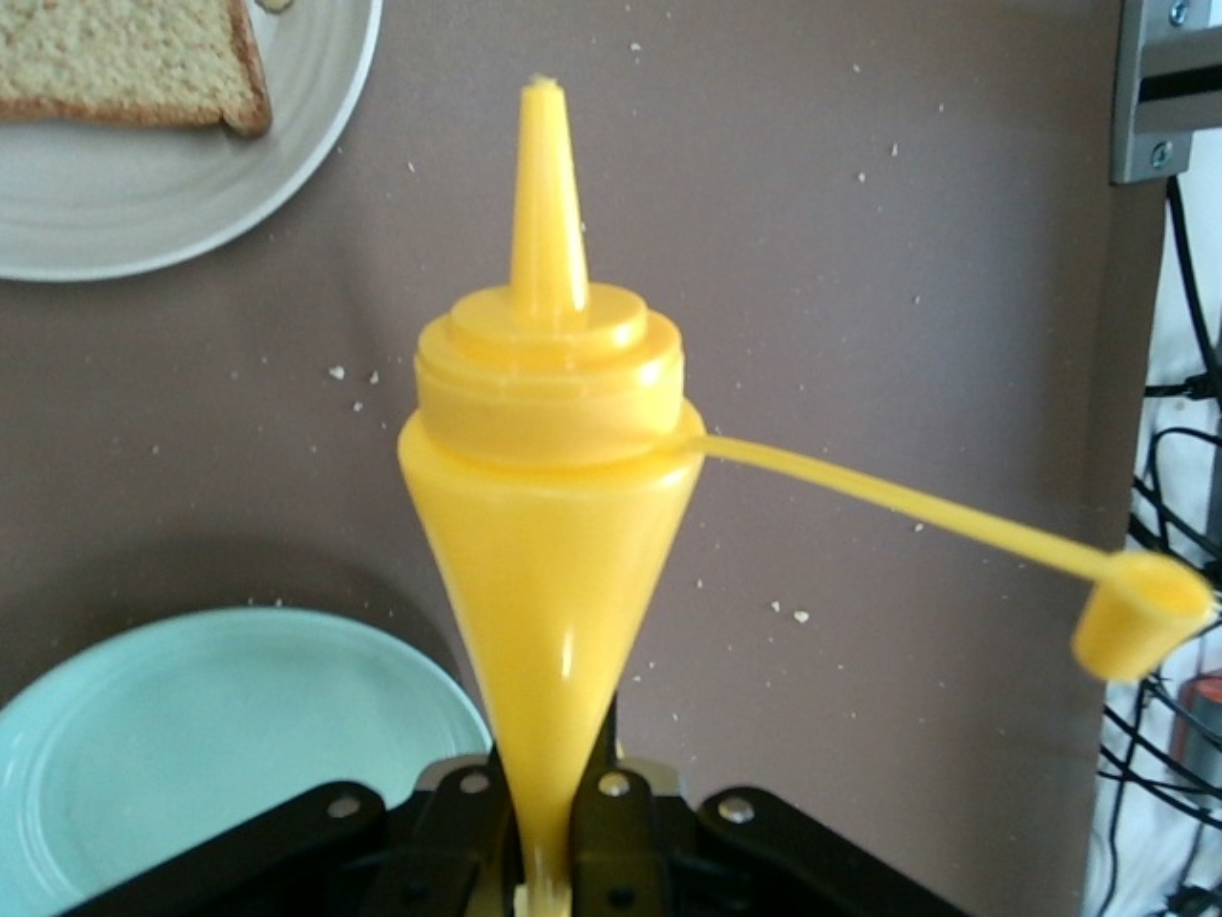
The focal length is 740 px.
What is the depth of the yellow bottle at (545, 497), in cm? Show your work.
True span: about 4.0 cm
Edges: (426, 532), (697, 453)
Span in pixels = sqrt((697 - 426)^2 + (532 - 453)^2) = 282 px
Depth = focal length * true span / span in pixels = 740 * 4.0 / 282 = 10.5 cm
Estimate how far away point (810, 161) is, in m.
0.307
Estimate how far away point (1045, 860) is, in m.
0.519
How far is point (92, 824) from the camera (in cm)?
28.9
